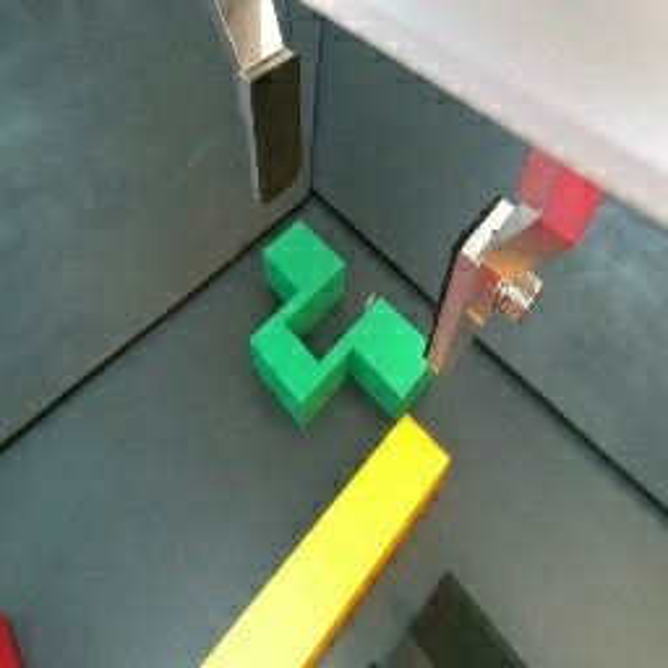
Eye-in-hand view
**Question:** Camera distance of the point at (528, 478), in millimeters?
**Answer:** Depth: 301 millimeters.

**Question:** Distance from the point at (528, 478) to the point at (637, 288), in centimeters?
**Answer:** Around 12.7 centimeters, point to point.

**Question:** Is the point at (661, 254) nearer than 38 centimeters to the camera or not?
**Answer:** yes

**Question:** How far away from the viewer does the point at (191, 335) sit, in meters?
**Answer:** The point at (191, 335) sits about 0.360 meters away.

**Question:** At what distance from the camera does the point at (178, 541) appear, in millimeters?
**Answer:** It's roughly 280 millimeters from the lens.

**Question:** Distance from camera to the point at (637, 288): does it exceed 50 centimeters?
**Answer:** no

